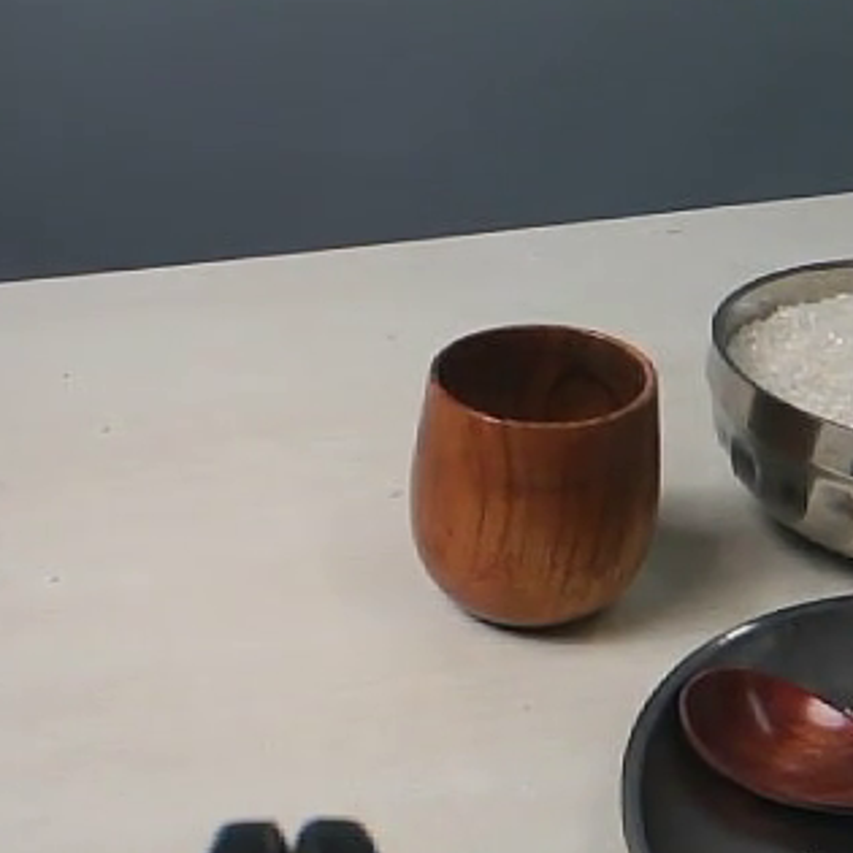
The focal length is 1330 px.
For this image, determine the depth of the cup. Report lengths in mm. Answer in JSON. -> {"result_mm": 369}
Let me know whether the cup exceeds 100 millimeters in width. Answer in JSON. -> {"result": false}
